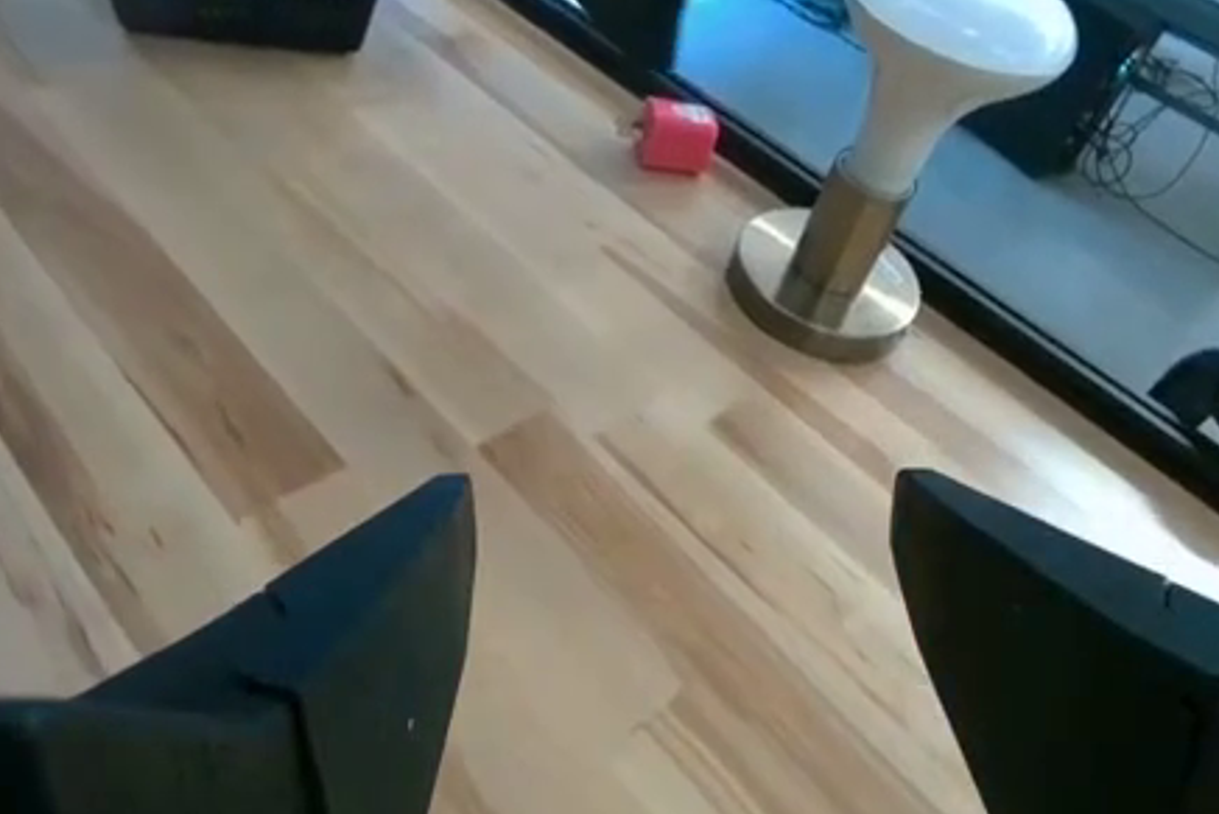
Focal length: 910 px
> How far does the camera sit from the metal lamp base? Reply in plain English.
The depth is 17.5 inches.
